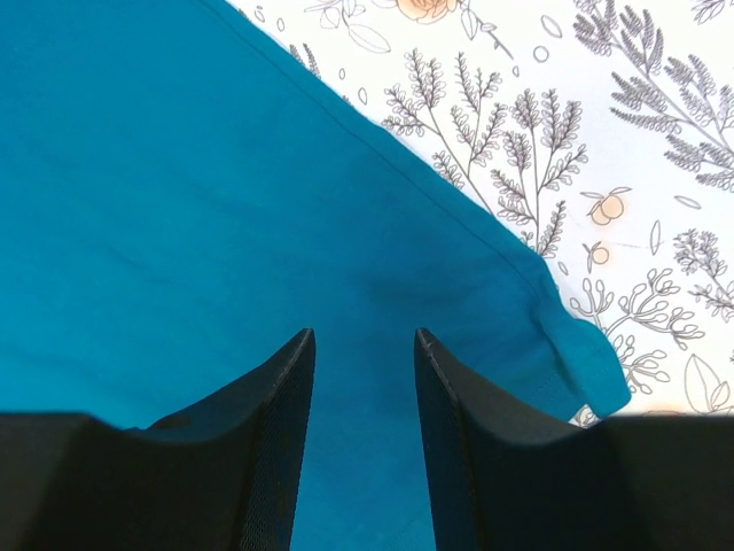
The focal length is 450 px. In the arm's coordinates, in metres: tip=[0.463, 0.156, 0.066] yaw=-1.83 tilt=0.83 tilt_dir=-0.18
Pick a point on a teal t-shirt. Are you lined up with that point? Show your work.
Teal t-shirt: pixel (202, 207)
Where the gripper would land if lowered straight down: (374, 319)
Offset right in the image ≈ -0.077 m
Offset up in the image ≈ 0.049 m
Image right, in the arm's axes = (cos(yaw), sin(yaw)) = (cos(-1.83), sin(-1.83)) = (-0.256, -0.967)
Image up, in the arm's axes = (-sin(yaw), cos(yaw)) = (0.967, -0.256)
Move = offset right × image right + offset up × image up = -0.077 × (-0.256, -0.967) + 0.049 × (0.967, -0.256) = (0.067, 0.062) m
New position = tip + move = (0.463, 0.156) + (0.067, 0.062) = (0.530, 0.218) m
Distance to move = √(0.067² + 0.062²) = 0.091 m
Lined up (within 0.02 m)? 0.091 ≥ 0.02, so no
